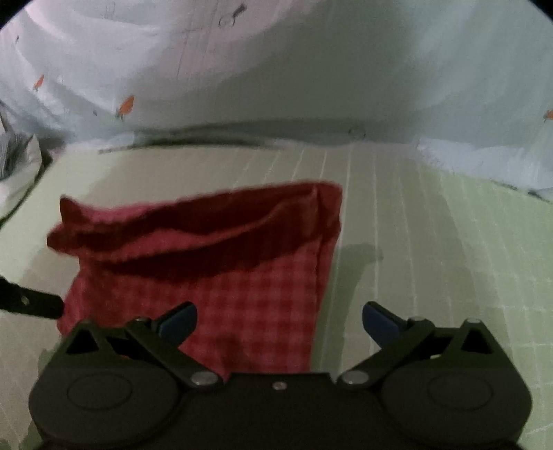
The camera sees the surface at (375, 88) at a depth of 312 millimeters.
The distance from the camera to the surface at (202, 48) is 302 millimeters.
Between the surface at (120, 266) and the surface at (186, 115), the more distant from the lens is the surface at (186, 115).
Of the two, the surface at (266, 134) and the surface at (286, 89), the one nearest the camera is the surface at (286, 89).
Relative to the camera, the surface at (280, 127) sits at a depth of 398 millimeters.
